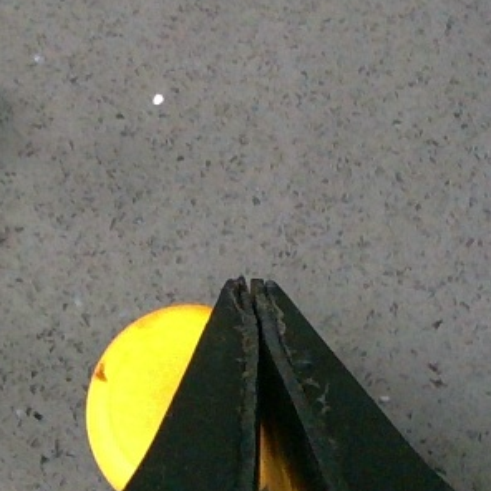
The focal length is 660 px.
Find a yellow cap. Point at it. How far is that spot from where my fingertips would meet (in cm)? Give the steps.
Where the fingertips would meet: at (225, 300), depth ≈ 10.0 cm
Yellow cap: at (141, 395), depth ≈ 12.2 cm
Forward = object depth - fingertip depth = 12.2 - 10.0 = 2.2 cm
Right of the fingertips ≈ -1.4 cm
Down from the fingertips ≈ 2.3 cm
Distance = √(forward² + right² + down²) = √(2.2² + (-1.4)² + 2.3²) = 3.5 cm
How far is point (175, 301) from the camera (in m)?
0.212
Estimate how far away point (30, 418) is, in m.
0.195
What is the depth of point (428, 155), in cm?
23.6
